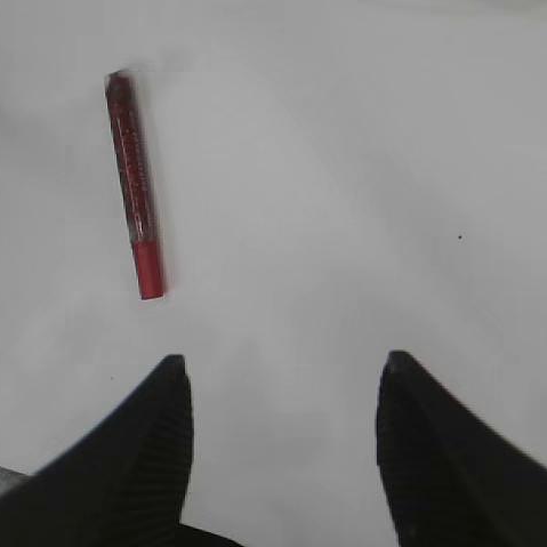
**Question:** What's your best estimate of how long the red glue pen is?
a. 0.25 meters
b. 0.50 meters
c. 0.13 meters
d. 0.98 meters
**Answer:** c. 0.13 meters

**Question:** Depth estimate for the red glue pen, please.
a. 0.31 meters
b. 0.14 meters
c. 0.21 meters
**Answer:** a. 0.31 meters

